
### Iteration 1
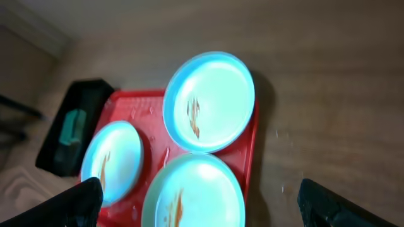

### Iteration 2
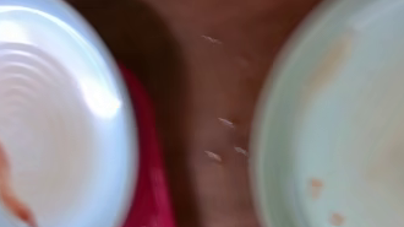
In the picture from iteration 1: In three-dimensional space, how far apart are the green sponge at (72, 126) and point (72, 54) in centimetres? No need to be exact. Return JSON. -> {"result_cm": 37}
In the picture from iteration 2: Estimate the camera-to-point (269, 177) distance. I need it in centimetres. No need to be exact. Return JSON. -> {"result_cm": 21}
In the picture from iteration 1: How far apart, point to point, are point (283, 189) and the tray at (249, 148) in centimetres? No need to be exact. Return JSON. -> {"result_cm": 7}
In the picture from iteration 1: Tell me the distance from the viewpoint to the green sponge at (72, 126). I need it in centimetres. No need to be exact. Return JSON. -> {"result_cm": 60}
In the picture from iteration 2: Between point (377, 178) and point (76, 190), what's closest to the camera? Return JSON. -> {"result": "point (377, 178)"}
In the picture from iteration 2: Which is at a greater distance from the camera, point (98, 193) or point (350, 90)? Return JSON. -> {"result": "point (98, 193)"}
